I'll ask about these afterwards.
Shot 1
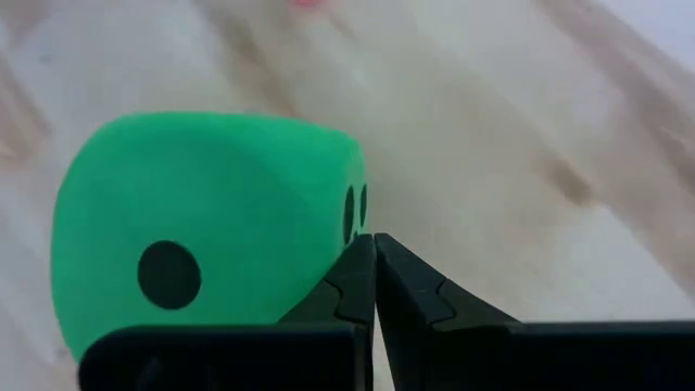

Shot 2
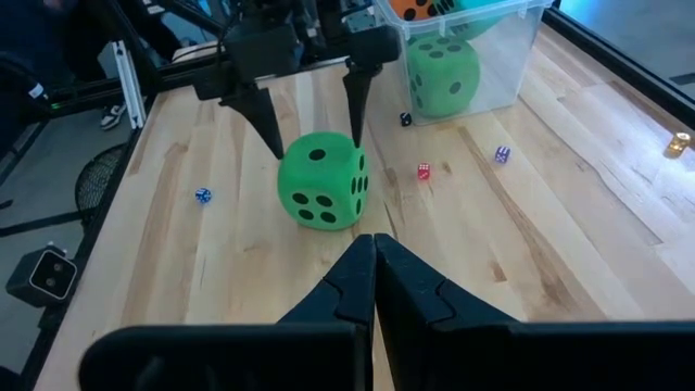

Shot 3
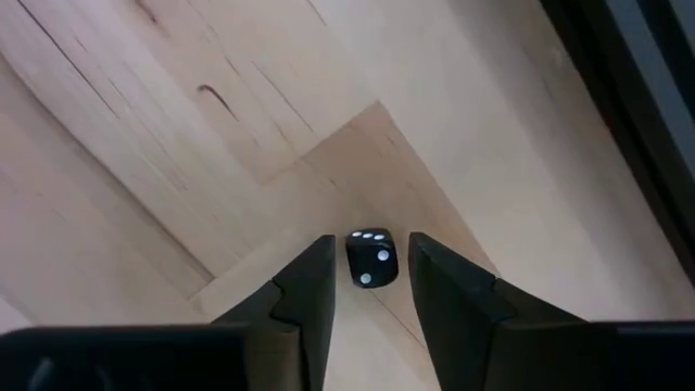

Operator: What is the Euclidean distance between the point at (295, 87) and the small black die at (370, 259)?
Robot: 2.2 inches
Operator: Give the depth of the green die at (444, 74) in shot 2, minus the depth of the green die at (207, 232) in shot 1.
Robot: 12.8 inches
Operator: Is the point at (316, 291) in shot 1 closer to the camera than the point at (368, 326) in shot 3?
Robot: yes
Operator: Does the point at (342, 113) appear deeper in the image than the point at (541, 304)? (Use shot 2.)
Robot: yes
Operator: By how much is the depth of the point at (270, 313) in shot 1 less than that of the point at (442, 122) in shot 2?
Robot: 15.2 inches
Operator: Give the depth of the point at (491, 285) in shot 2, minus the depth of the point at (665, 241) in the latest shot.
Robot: 7.7 inches
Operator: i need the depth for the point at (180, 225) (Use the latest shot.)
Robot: 4.4 inches
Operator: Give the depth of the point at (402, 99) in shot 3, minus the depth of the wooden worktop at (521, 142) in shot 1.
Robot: -1.5 inches
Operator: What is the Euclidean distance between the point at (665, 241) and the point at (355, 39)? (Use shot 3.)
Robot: 5.0 inches
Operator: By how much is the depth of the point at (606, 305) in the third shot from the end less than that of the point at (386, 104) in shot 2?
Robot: 15.4 inches
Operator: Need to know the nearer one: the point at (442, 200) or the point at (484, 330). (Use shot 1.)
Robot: the point at (484, 330)
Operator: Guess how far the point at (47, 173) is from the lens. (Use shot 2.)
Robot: 81.5 inches
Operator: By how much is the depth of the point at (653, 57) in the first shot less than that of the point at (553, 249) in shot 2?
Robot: 7.7 inches
